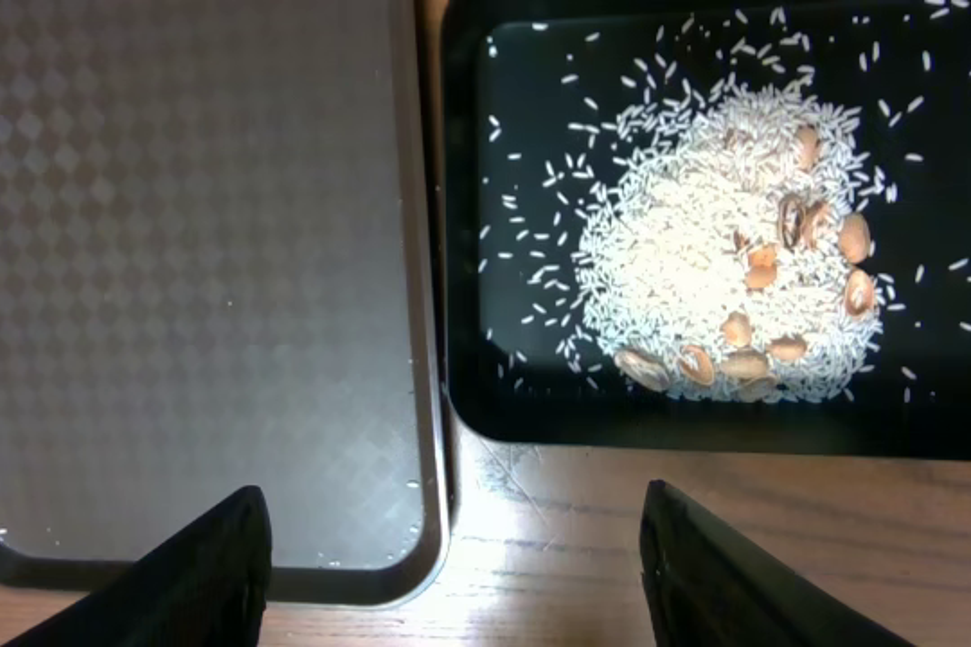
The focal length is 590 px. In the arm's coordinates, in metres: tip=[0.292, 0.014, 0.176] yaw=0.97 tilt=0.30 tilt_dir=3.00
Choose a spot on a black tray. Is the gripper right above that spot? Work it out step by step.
Black tray: pixel (946, 214)
Spot straight below the gripper: (499, 333)
Offset right in the image ≈ 0.182 m
Offset up in the image ≈ 0.056 m
Image right, in the arm's axes = (cos(yaw), sin(yaw)) = (cos(0.97), sin(0.97)) = (0.565, 0.825)
Image up, in the arm's axes = (-sin(yaw), cos(yaw)) = (-0.825, 0.565)
Move = offset right × image right + offset up × image up = 0.182 × (0.565, 0.825) + 0.056 × (-0.825, 0.565) = (0.057, 0.182) m
Target = tip + move = (0.292, 0.014) + (0.057, 0.182) = (0.349, 0.196) m
Distance to move = √(0.057² + 0.182²) = 0.191 m
Lined up (within 0.02 m)? 0.191 ≥ 0.02, so no
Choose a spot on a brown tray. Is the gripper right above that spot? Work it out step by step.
Brown tray: pixel (155, 284)
Spot straight below the gripper: (499, 333)
Offset right in the image ≈ -0.177 m
Offset up in the image ≈ 0.019 m
Image right, in the arm's axes = (cos(yaw), sin(yaw)) = (cos(0.97), sin(0.97)) = (0.565, 0.825)
Image up, in the arm's axes = (-sin(yaw), cos(yaw)) = (-0.825, 0.565)
Move = offset right × image right + offset up × image up = -0.177 × (0.565, 0.825) + 0.019 × (-0.825, 0.565) = (-0.116, -0.135) m
Target = tip + move = (0.292, 0.014) + (-0.116, -0.135) = (0.176, -0.121) m
Distance to move = √((-0.116)² + (-0.135)²) = 0.178 m
Lined up (within 0.02 m)? 0.178 ≥ 0.02, so no
